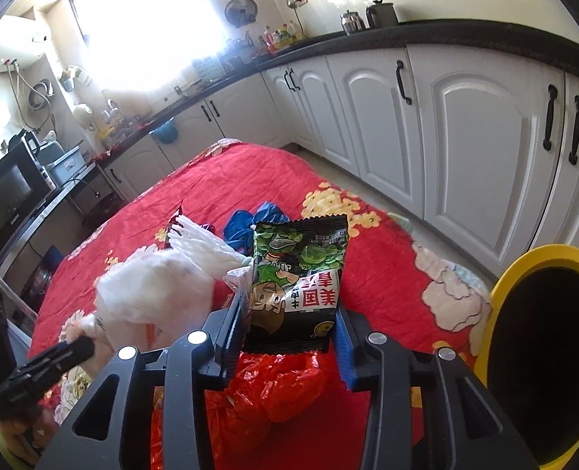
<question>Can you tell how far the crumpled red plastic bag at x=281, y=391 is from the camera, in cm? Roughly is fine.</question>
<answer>10</answer>
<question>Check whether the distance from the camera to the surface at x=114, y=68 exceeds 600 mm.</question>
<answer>yes</answer>
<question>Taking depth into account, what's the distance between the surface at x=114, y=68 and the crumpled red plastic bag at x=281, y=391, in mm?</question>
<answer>2358</answer>
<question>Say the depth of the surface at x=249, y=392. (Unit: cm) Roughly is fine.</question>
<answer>11</answer>
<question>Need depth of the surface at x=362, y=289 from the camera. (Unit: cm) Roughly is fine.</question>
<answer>17</answer>
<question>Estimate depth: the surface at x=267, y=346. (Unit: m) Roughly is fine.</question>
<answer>0.10</answer>
